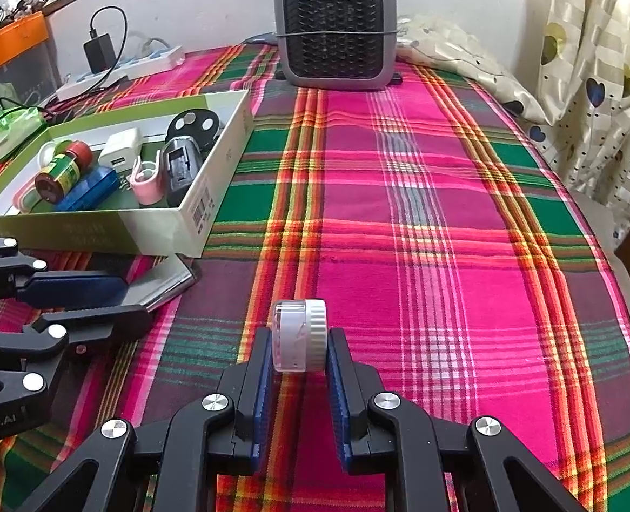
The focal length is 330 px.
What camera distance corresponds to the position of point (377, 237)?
176mm

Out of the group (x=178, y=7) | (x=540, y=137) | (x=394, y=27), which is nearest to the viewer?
(x=394, y=27)

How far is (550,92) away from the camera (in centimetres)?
35.4

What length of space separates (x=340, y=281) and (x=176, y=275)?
0.080 meters

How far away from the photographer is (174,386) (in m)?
0.126

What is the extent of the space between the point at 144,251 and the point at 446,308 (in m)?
0.160

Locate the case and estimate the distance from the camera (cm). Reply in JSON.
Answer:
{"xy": [160, 282], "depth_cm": 15.2}

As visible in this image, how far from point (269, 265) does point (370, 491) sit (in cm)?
11.4

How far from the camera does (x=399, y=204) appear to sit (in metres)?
0.193

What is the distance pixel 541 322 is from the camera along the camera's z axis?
0.136 m

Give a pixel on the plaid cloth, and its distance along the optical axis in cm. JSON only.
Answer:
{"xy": [406, 216], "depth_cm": 18.6}

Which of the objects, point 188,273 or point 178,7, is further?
point 178,7

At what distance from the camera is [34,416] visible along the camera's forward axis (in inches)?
2.65

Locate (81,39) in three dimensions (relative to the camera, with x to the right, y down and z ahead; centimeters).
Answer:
(-49.8, -47.4, 47.2)

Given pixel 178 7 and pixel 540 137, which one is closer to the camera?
pixel 178 7

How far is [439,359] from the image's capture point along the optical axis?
0.428 feet

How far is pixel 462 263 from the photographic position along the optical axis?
0.162m

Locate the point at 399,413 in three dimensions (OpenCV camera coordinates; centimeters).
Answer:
(2.1, 3.9, 7.4)

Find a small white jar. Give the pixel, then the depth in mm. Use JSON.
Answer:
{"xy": [301, 335], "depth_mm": 110}
